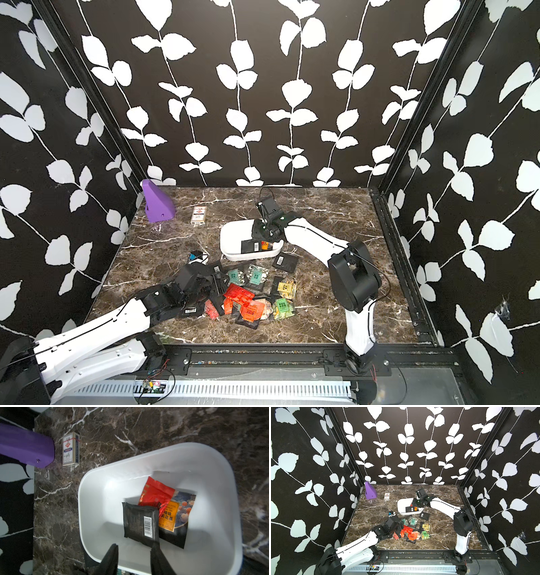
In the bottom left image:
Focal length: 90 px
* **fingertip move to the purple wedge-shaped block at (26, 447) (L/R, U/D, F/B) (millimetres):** left 336 / up 75 / forward 255
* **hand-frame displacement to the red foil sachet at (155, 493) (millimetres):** right 39 / up 13 / forward 89
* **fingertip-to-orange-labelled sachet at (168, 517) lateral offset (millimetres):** right 62
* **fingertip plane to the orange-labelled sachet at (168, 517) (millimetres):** 69
